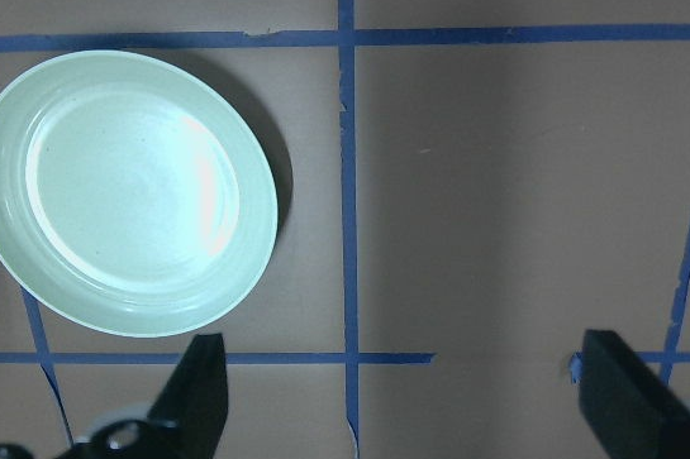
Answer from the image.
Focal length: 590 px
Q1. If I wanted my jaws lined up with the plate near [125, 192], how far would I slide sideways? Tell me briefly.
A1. Approximately 17.4 centimeters left.

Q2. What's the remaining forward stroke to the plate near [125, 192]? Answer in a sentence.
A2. That'd be 24.0 centimeters.

